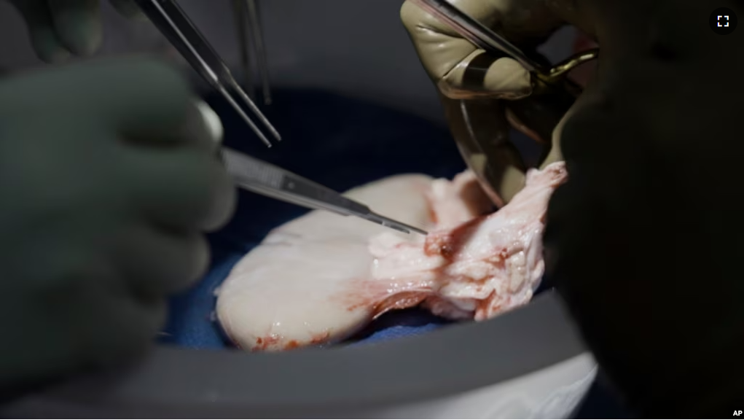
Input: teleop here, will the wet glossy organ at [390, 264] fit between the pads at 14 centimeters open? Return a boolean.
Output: True
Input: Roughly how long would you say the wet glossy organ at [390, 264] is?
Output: About 15.5 centimeters
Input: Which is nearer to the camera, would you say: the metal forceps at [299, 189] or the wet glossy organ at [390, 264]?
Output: The metal forceps
